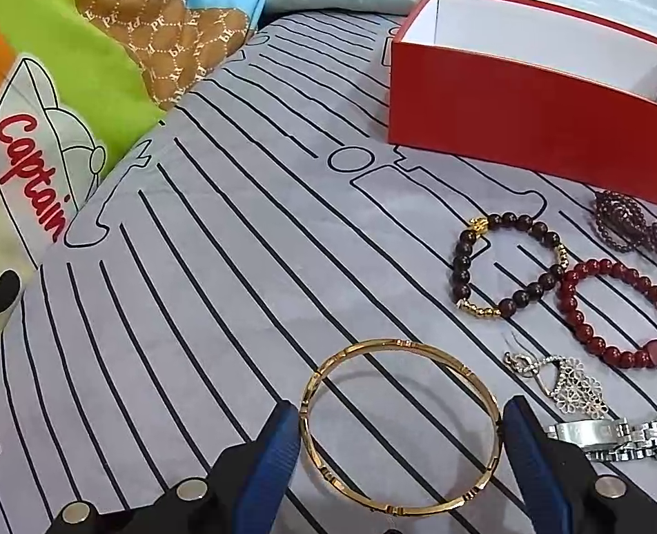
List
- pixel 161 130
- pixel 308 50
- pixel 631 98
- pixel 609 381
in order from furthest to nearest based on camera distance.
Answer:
pixel 308 50, pixel 161 130, pixel 631 98, pixel 609 381

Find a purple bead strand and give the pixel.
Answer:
[633,219]

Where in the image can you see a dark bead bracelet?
(460, 268)

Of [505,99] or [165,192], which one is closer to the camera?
[505,99]

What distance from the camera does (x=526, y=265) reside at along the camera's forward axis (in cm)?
18.2

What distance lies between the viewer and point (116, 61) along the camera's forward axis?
0.29 meters

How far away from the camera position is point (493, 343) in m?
0.16

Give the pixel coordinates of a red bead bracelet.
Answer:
[571, 316]

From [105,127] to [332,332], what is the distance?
216 mm

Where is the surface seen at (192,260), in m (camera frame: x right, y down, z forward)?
(-0.065, -0.004, 0.197)

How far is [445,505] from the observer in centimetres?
11.9

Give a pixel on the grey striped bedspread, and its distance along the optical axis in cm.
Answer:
(205, 261), 19.7 cm

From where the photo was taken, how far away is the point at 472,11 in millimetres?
310

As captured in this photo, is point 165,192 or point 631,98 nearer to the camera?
point 631,98

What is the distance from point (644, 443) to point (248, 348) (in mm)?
163

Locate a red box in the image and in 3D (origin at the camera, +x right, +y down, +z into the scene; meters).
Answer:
[564, 150], at (0.131, -0.069, 0.209)

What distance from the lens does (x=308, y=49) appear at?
34.9cm

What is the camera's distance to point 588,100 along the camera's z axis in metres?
0.18

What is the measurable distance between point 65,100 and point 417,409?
263mm

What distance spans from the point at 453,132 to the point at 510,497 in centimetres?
18.7

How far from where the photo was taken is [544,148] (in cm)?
21.3

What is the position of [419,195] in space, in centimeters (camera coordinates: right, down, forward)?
(4.6, -3.7, 21.3)

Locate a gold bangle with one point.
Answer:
(322,378)
